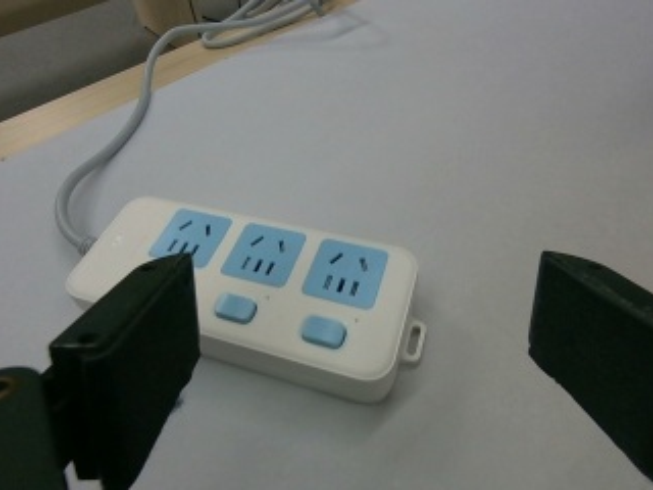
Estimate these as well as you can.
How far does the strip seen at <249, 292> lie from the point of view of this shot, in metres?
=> 0.207
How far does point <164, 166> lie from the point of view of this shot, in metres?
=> 0.319
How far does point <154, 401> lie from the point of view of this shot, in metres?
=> 0.078
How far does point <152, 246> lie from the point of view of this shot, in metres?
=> 0.230
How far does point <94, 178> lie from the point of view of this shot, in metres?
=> 0.315
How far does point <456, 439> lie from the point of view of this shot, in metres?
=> 0.189
